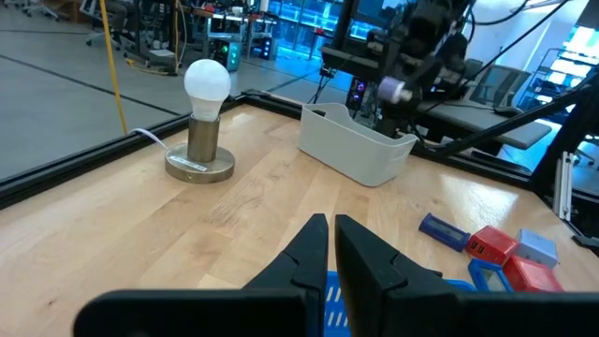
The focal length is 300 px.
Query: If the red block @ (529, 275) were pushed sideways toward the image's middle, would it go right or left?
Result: left
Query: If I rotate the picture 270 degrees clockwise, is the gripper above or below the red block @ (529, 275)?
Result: below
